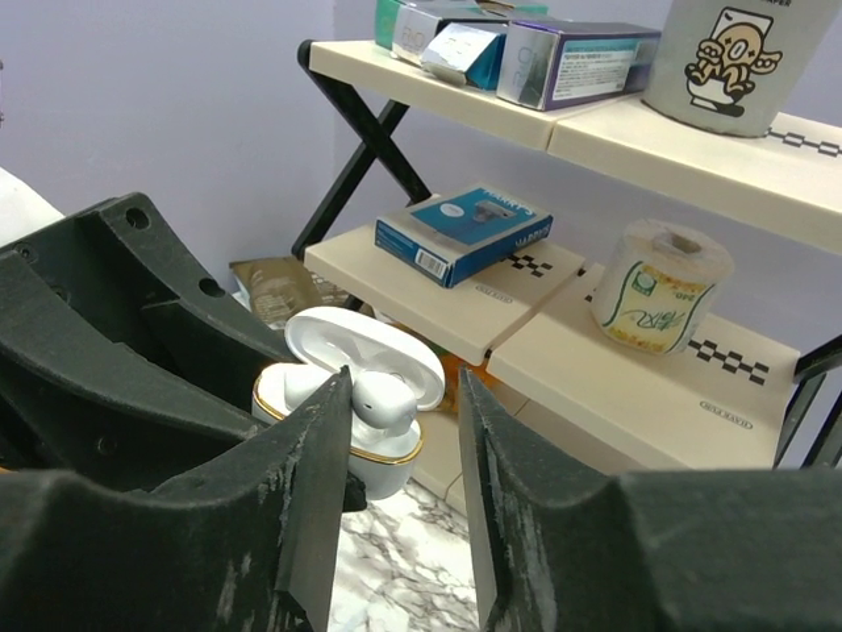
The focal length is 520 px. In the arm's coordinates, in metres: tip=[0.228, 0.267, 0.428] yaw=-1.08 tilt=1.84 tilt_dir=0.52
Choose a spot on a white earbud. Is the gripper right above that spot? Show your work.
White earbud: pixel (384, 400)
Where the gripper would land: (402, 393)
Offset right in the image: about -0.005 m
Offset up in the image: about -0.004 m
Image right, in the arm's axes = (cos(yaw), sin(yaw)) = (cos(-1.08), sin(-1.08)) = (0.471, -0.882)
Image up, in the arm's axes = (-sin(yaw), cos(yaw)) = (0.882, 0.471)
Move = offset right * image right + offset up * image up = -0.005 * (0.471, -0.882) + (-0.004) * (0.882, 0.471) = (-0.006, 0.003) m
New position = tip + move = (0.228, 0.267) + (-0.006, 0.003) = (0.222, 0.270) m
Distance to move = sqrt((-0.006)^2 + 0.003^2) = 0.007 m
Lined up (within 0.02 m)? 0.007 < 0.02, so yes
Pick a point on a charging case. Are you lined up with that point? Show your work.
Charging case: pixel (332, 339)
Where the gripper would land: (402, 393)
Offset right in the image: about -0.023 m
Offset up in the image: about 0.017 m
Image right, in the arm's axes = (cos(yaw), sin(yaw)) = (cos(-1.08), sin(-1.08)) = (0.471, -0.882)
Image up, in the arm's axes = (-sin(yaw), cos(yaw)) = (0.882, 0.471)
Move = offset right * image right + offset up * image up = -0.023 * (0.471, -0.882) + 0.017 * (0.882, 0.471) = (0.004, 0.028) m
New position = tip + move = (0.228, 0.267) + (0.004, 0.028) = (0.232, 0.295) m
Distance to move = sqrt(0.004^2 + 0.028^2) = 0.028 m
Lined up (within 0.02 m)? 0.028 >= 0.02, so no
